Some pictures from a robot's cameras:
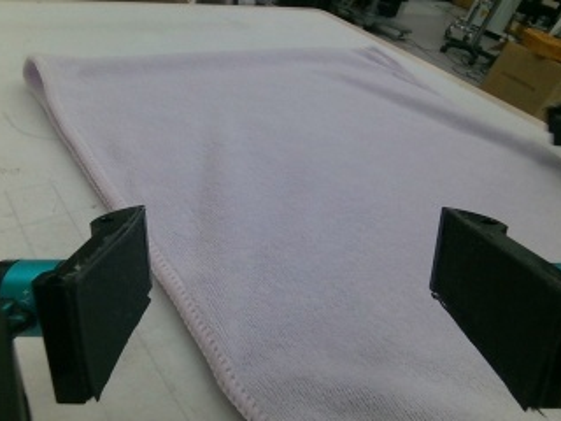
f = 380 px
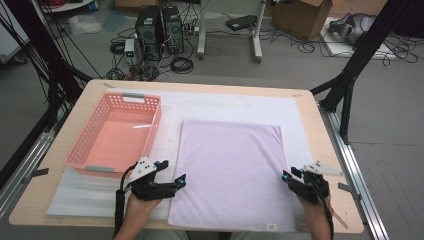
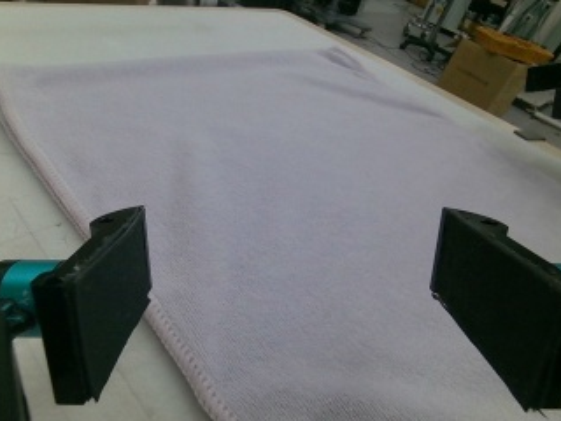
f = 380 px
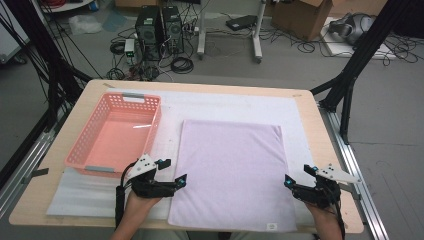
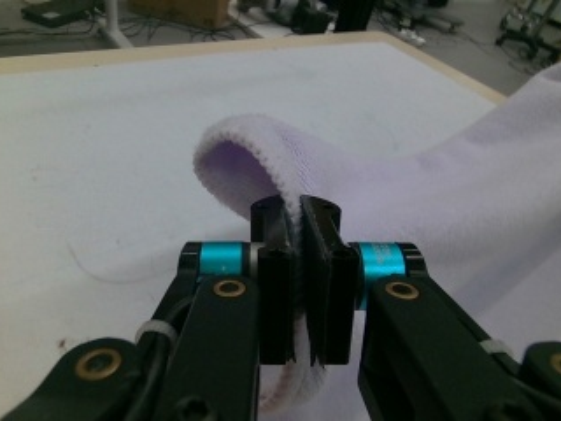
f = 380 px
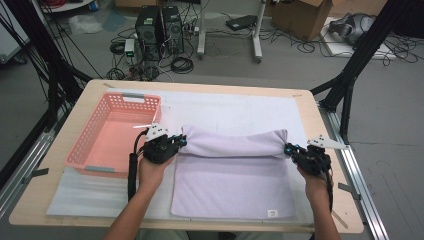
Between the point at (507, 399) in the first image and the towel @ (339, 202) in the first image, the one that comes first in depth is the point at (507, 399) in the first image.
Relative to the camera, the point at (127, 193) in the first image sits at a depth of 186 millimeters.
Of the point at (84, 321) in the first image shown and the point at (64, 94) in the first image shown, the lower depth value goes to the point at (84, 321) in the first image shown.
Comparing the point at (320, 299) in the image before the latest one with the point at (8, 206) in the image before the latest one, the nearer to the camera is the point at (320, 299) in the image before the latest one.
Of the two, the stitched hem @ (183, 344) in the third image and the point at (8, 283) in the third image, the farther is the stitched hem @ (183, 344) in the third image.
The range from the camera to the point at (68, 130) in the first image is 208 millimeters.
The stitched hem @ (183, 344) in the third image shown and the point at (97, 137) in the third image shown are 144 millimeters apart.
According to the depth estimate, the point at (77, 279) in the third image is 63 millimeters from the camera.
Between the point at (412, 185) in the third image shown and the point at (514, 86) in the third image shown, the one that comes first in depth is the point at (412, 185) in the third image shown.
